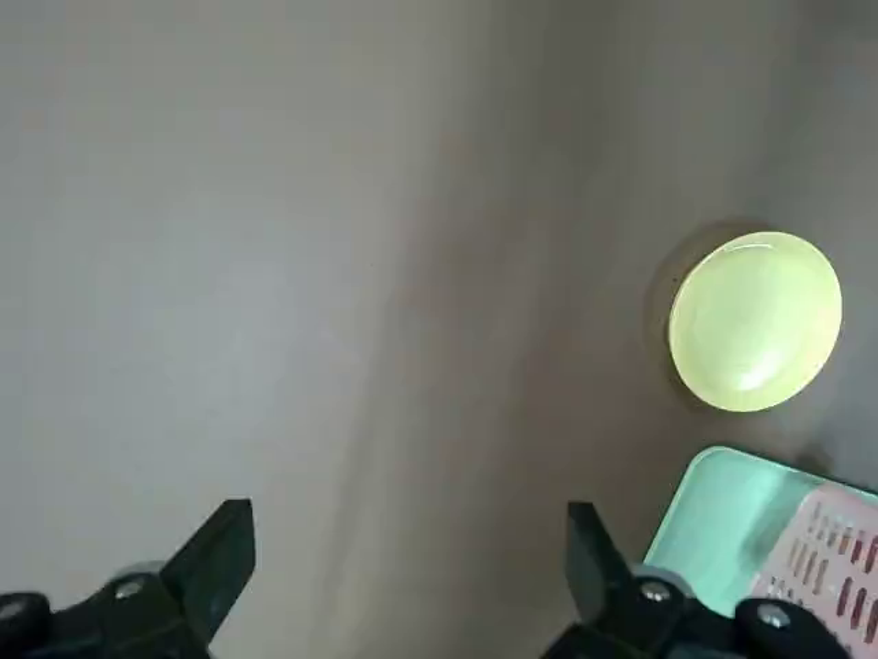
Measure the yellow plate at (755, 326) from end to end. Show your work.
Actual size ≈ 18.5 cm
Edge pixels: (689, 387), (822, 254)
Apparent size = √((822 − 689)² + (387 − 254)²) = 188 px
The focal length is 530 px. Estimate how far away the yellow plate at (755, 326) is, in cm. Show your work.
Depth = focal length × actual size / apparent size = 530 × 18.5 / 188 = 52.2 cm
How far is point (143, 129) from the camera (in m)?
0.454
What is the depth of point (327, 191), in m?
0.481
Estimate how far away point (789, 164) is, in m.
0.522
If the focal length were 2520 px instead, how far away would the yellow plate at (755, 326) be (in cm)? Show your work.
Depth = focal length × actual size / apparent size = 2520 × 18.5 / 188 = 248.0 cm
